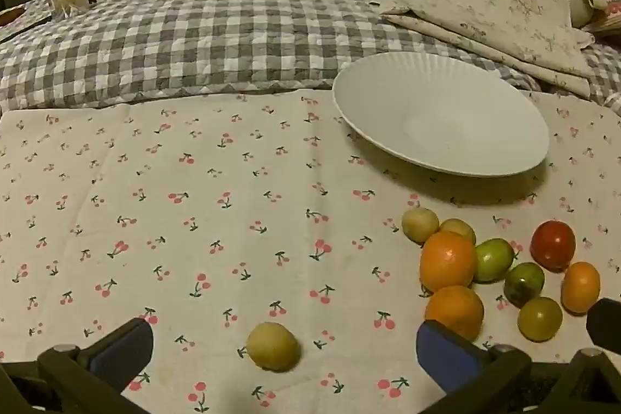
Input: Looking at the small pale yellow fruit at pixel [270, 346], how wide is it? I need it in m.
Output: 0.031 meters
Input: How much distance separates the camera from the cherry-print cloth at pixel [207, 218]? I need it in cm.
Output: 30.7 centimeters
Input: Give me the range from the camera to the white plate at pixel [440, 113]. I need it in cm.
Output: 38.9 centimeters
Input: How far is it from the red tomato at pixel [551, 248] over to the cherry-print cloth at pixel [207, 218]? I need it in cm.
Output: 26.2 centimeters
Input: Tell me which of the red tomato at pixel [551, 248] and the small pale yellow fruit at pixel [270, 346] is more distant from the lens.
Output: The red tomato
